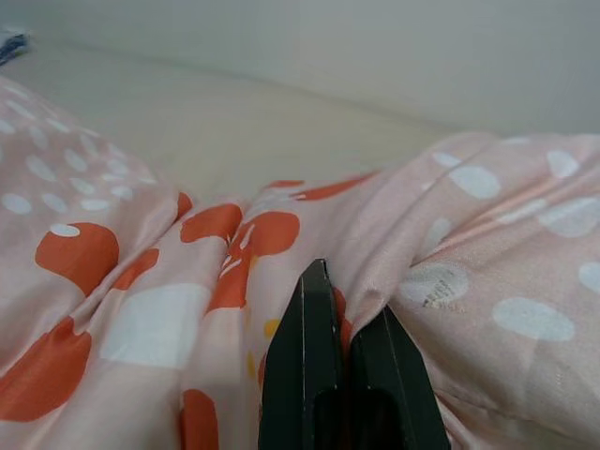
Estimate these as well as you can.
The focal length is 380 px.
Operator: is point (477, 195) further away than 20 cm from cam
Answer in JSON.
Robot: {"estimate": false}
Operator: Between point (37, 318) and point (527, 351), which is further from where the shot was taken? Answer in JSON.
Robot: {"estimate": "point (37, 318)"}
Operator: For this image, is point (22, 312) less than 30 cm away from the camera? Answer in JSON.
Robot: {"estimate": true}
